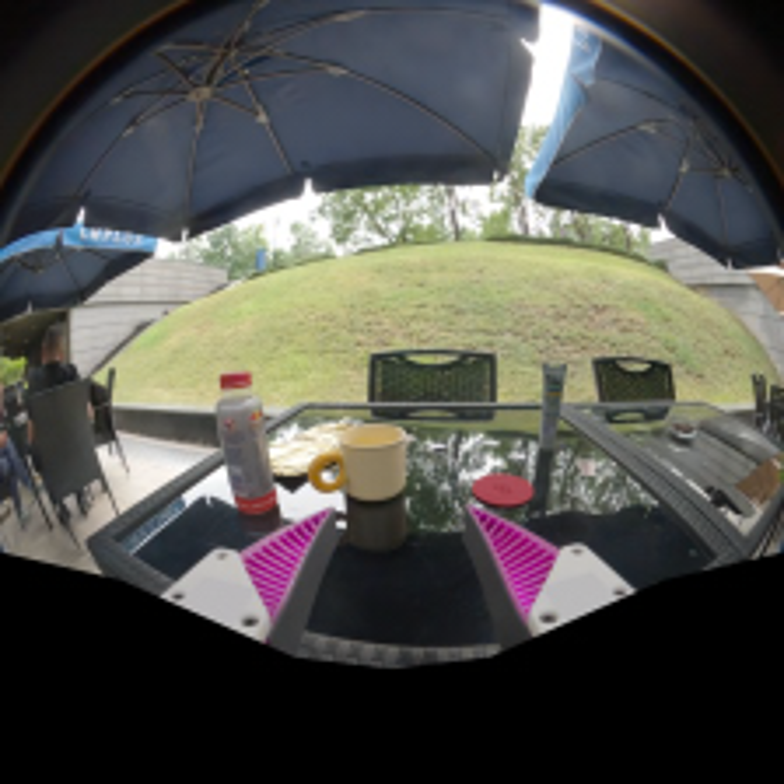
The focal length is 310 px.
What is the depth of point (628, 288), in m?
3.94
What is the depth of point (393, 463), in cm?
37.5
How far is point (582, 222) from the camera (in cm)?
422.4
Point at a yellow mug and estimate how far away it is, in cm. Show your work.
Position in the image: (372, 460)
Opposite edges: (313, 462), (404, 462)
Size in the image = 404 - 313 = 91 px
True size ≈ 11.3 cm
Distance = focal length × true size / size in the image = 310 × 11.3 / 91 = 38.5 cm
